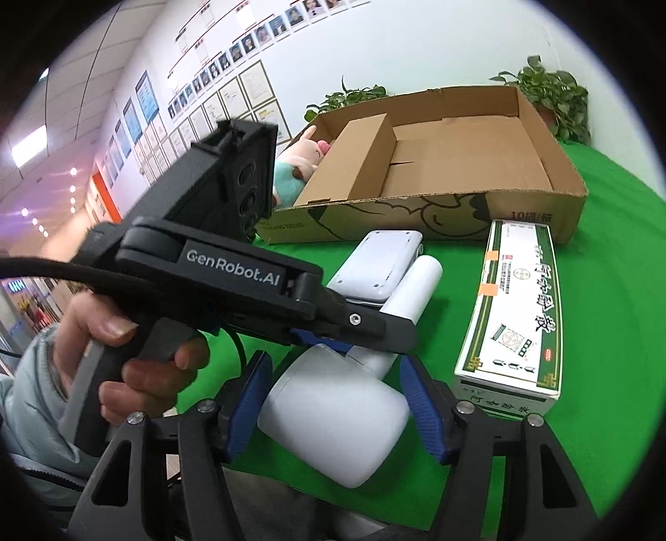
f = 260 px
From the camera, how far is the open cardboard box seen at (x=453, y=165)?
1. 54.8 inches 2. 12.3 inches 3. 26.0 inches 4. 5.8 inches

2

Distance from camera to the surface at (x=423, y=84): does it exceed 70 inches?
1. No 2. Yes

1

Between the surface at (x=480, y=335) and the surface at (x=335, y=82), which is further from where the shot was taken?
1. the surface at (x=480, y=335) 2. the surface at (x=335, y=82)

2

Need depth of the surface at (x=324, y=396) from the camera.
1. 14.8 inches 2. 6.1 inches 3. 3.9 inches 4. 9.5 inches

3

